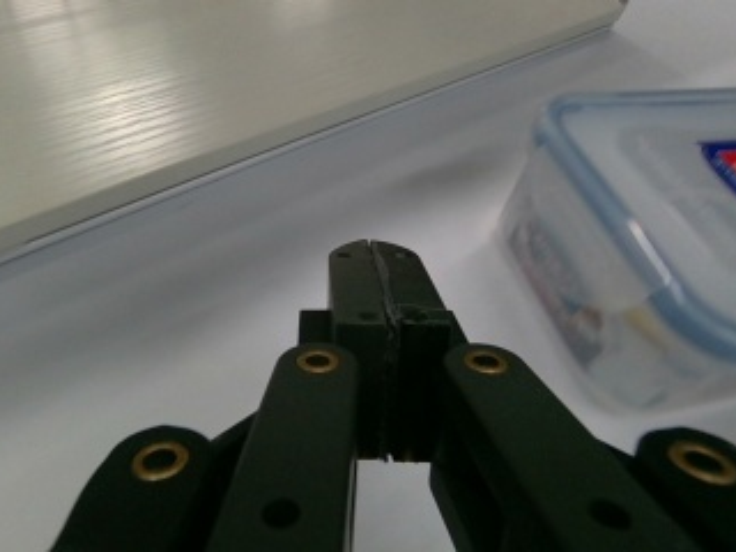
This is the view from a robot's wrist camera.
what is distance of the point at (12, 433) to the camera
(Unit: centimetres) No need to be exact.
12 centimetres
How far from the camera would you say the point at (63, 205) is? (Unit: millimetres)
149 millimetres
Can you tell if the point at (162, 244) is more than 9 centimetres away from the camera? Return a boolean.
True
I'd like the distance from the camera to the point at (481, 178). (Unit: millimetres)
210 millimetres
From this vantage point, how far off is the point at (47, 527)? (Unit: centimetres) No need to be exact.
11 centimetres
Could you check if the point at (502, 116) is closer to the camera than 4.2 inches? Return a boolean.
False
